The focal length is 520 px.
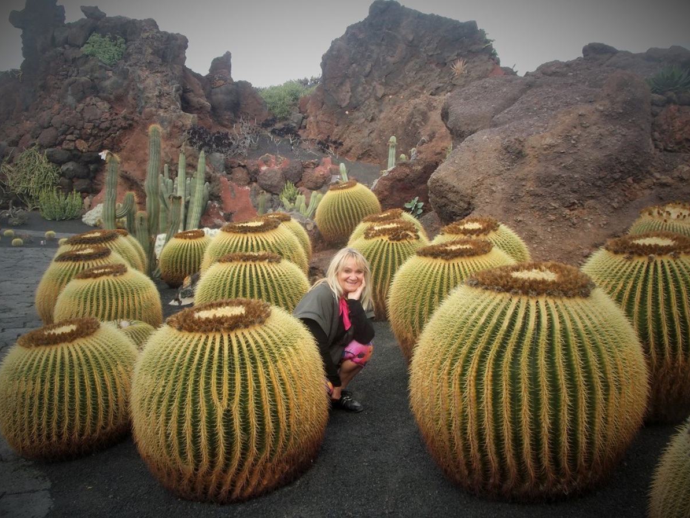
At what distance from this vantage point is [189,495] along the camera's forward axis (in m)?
2.64

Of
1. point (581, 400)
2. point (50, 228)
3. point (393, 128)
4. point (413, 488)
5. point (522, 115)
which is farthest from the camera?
point (393, 128)

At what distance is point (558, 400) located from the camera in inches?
88.3

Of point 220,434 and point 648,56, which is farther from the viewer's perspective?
point 648,56

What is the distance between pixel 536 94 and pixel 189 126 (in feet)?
39.1

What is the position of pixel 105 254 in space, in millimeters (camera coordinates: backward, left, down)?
(-5675, 2640, -45)

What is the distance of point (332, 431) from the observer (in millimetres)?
3332

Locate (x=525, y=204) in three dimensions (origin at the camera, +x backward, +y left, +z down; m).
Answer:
(-6.92, -2.42, -0.74)

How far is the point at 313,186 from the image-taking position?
17154 millimetres

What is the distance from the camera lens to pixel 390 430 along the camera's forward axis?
330 cm

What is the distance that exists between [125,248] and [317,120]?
16.0 m

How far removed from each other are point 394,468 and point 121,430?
1771 mm

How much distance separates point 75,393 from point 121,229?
14.4 ft

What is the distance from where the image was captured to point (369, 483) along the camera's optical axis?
2.76 m

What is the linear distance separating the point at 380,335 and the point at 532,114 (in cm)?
480

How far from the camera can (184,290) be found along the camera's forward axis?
22.4ft

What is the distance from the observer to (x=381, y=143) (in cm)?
1908

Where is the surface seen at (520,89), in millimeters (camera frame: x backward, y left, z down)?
(-9224, -3146, -3022)

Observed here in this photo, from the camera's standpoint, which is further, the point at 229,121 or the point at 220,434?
the point at 229,121

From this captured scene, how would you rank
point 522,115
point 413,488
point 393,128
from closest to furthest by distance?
point 413,488 → point 522,115 → point 393,128

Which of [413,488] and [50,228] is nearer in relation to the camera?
[413,488]

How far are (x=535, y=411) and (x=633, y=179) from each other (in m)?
5.51

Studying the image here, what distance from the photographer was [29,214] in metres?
15.5
